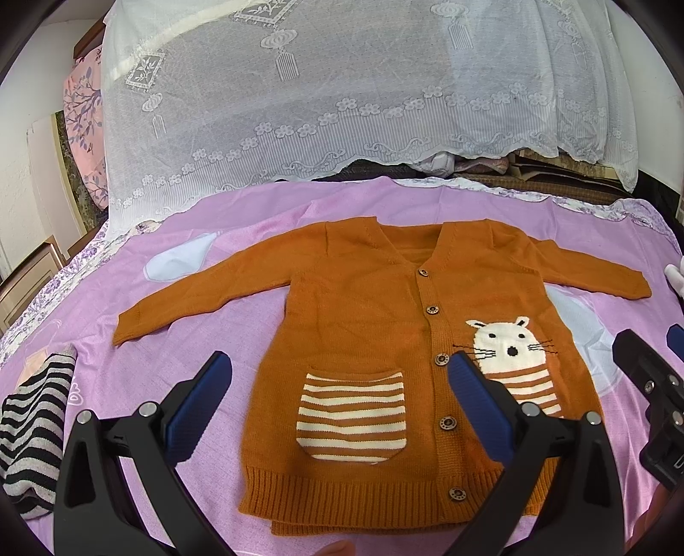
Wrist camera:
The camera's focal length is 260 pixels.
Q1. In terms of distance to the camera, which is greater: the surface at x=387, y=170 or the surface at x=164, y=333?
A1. The surface at x=387, y=170 is further.

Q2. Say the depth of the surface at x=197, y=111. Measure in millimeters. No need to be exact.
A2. Somewhere near 558mm.

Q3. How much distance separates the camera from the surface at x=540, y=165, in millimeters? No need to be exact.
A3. It's 500mm away.

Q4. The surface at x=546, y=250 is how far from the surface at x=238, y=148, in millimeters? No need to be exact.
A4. 755mm

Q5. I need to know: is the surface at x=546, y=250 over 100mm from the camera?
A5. Yes

